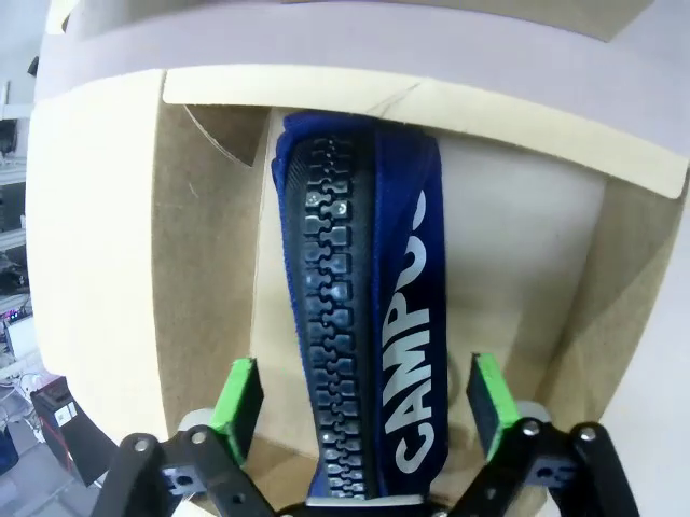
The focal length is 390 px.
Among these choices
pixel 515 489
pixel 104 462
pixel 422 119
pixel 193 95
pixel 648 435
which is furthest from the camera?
pixel 104 462

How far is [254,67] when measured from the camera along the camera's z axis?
0.112 metres

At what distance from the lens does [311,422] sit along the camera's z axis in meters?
0.252

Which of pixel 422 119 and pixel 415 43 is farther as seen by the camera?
pixel 415 43

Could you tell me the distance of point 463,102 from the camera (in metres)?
0.093

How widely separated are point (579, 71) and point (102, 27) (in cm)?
34.2

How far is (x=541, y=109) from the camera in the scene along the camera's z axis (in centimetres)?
8.7

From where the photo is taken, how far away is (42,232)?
8.75 inches

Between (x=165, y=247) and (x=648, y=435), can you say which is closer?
(x=165, y=247)

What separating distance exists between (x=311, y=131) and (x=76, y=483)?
382.6 centimetres

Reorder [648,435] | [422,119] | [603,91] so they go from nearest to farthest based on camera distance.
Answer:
[422,119], [603,91], [648,435]

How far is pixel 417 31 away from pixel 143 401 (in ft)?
0.800

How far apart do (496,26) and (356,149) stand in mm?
119

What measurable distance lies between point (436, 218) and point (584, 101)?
98mm

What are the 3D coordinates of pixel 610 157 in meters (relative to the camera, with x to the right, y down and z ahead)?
(0.070, -0.029, 0.084)

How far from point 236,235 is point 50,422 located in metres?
1.857

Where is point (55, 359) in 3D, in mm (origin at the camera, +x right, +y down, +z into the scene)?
(-249, 80, 260)

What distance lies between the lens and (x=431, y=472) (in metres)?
0.200

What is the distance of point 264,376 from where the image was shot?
0.252 meters

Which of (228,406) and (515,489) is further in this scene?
(228,406)

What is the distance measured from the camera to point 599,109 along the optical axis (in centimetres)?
15.1

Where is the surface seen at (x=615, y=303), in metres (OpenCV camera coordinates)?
(0.104, 0.014, 0.124)

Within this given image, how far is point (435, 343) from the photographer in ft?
0.639
